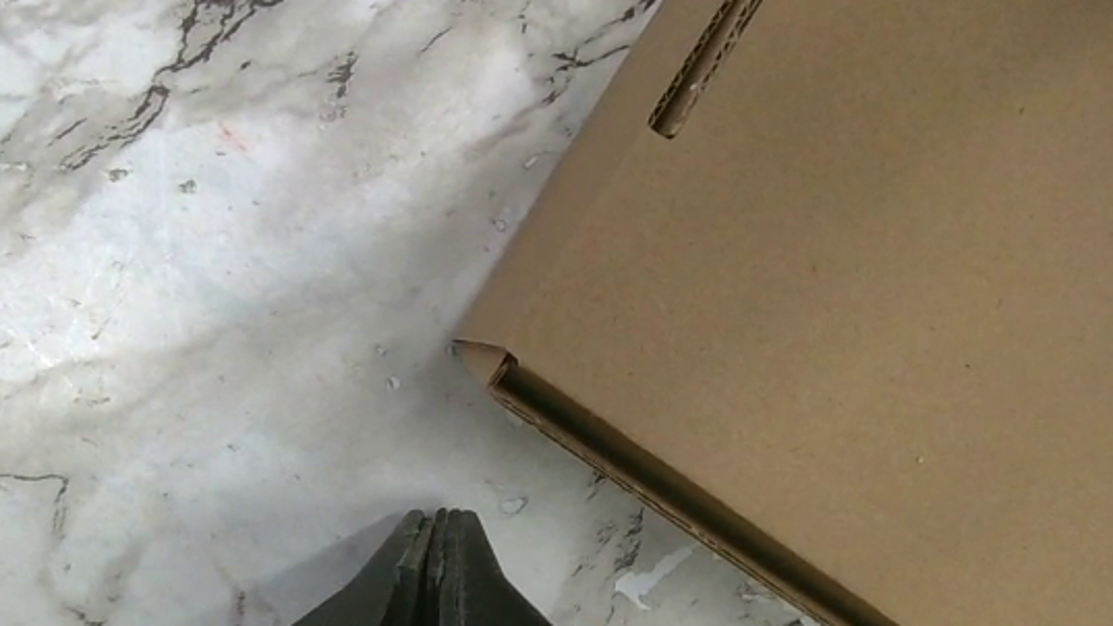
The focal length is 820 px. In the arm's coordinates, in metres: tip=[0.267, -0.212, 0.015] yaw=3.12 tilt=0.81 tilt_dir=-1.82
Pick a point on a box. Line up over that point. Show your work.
Box: pixel (811, 293)
Spot straight below the gripper: (432, 524)
Gap right in the image ≈ 0.056 m
Gap up in the image ≈ 0.041 m
Image right, in the arm's axes = (cos(yaw), sin(yaw)) = (cos(3.12), sin(3.12)) = (-1.000, 0.022)
Image up, in the arm's axes = (-sin(yaw), cos(yaw)) = (-0.022, -1.000)
Move = gap right × image right + gap up × image up = 0.056 × (-1.000, 0.022) + 0.041 × (-0.022, -1.000) = (-0.057, -0.040) m
Target = tip + move = (0.267, -0.212) + (-0.057, -0.040) = (0.210, -0.252) m
Length of the move = √((-0.057)² + (-0.040)²) = 0.070 m
Lined up before the move (within 0.02 m)? 0.070 ≥ 0.02, so no
